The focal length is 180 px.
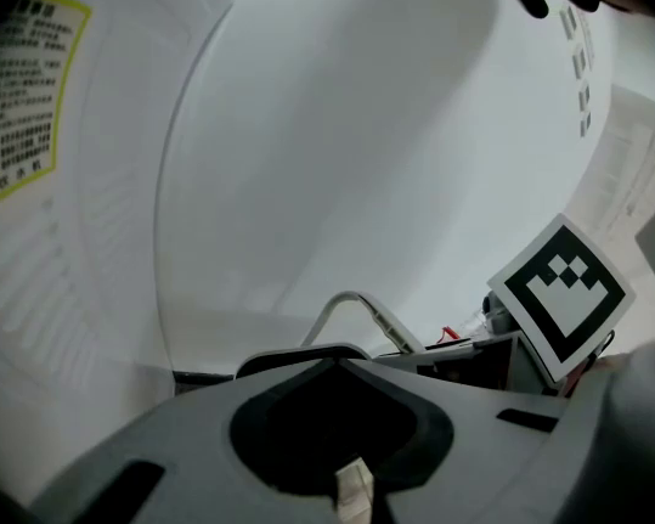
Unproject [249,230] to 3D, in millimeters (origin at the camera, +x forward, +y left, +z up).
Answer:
(221, 97, 40)

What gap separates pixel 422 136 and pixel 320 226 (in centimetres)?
18.7

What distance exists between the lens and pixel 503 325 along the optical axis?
7.3 centimetres

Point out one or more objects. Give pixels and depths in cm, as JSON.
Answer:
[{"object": "handle", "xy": [387, 324], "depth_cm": 16.0}]

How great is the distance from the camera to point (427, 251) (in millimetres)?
347

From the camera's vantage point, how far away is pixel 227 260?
23.6 centimetres

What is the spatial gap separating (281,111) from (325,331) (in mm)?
438

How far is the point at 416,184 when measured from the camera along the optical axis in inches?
9.75

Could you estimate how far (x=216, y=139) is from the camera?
14.9 centimetres

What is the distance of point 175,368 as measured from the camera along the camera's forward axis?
1.206 ft

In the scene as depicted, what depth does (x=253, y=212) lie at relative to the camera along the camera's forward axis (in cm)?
20.8

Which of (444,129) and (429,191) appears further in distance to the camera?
(429,191)

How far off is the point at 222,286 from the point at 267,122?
22.7 cm

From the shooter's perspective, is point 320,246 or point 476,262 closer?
point 320,246

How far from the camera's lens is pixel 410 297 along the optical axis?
1.444 feet

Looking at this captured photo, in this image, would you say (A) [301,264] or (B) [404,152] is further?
(A) [301,264]

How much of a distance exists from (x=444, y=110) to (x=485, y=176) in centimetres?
17.9

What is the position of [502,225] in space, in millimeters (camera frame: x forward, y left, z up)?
(384, -482, 106)
